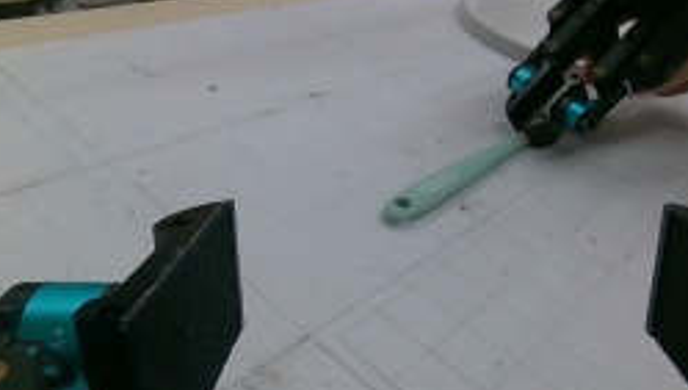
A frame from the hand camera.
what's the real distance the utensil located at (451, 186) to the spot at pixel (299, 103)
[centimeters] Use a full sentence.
Taking depth into account, the utensil located at (451, 186) and the spot at pixel (299, 103) are 11 centimeters apart.
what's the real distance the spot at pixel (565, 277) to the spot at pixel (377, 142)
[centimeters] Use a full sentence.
Taking depth into account, the spot at pixel (565, 277) and the spot at pixel (377, 142) are 12 centimeters apart.
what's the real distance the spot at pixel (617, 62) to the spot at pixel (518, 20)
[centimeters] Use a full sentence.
Taking depth into account, the spot at pixel (617, 62) and the spot at pixel (518, 20) are 20 centimeters apart.
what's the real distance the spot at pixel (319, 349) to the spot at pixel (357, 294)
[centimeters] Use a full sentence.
Taking depth into account, the spot at pixel (319, 349) and the spot at pixel (357, 294) are 3 centimeters apart.
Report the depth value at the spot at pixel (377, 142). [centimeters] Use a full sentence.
Along the camera's viewing axis, the spot at pixel (377, 142) is 31 centimeters out.
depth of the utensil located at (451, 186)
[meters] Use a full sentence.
Measured from the camera, the utensil located at (451, 186) is 0.27 meters away.
